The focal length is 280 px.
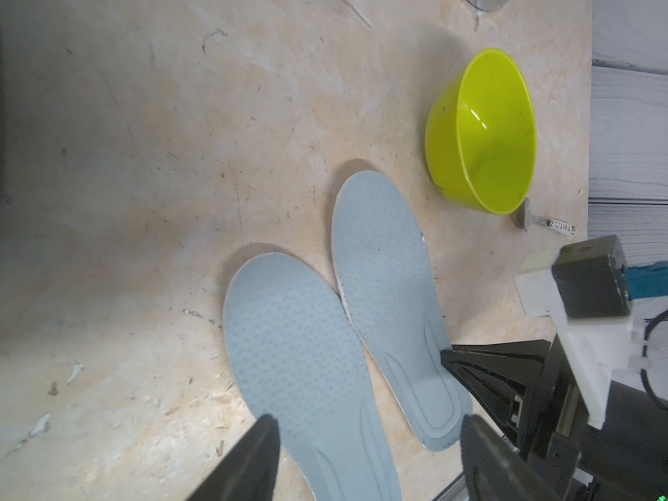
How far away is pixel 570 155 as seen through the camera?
15.81 inches

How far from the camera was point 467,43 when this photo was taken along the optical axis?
263mm

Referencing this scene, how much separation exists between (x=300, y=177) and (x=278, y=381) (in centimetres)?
12.0

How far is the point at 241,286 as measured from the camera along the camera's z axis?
0.537ft

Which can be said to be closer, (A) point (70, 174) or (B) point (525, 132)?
(A) point (70, 174)

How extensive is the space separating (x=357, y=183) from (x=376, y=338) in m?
0.108

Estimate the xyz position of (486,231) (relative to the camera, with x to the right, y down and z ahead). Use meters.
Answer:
(0.166, -0.019, 0.291)

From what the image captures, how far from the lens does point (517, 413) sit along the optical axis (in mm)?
175

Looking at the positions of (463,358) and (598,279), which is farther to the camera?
(463,358)

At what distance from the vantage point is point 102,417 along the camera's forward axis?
0.136 meters

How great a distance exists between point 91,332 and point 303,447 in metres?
0.132

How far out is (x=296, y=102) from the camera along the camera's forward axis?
179 millimetres

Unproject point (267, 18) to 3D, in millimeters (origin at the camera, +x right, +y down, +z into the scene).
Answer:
(-37, -124, 170)

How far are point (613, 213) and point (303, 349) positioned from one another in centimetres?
59.8

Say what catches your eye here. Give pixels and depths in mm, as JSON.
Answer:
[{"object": "white handle", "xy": [556, 226], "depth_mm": 364}]

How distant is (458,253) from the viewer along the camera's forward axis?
0.266 meters

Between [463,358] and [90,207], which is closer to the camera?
[90,207]

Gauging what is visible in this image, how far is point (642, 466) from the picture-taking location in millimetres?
125
